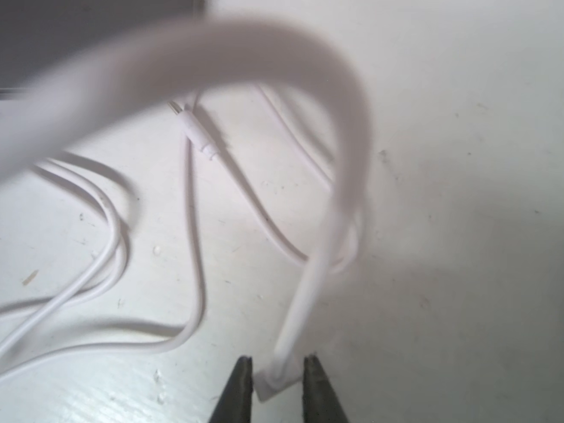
A straight line from the surface at 351,90 to the surface at 313,197 would be 54 millimetres long.
Along the camera's viewing axis, the surface at 545,256 is 128 millimetres out.
The surface at 533,265 appears at a camera distance of 127 millimetres.
The range from the camera to the surface at 351,90 is 142 millimetres.
Relative to the camera, the surface at 533,222 sits at a depth of 131 millimetres.
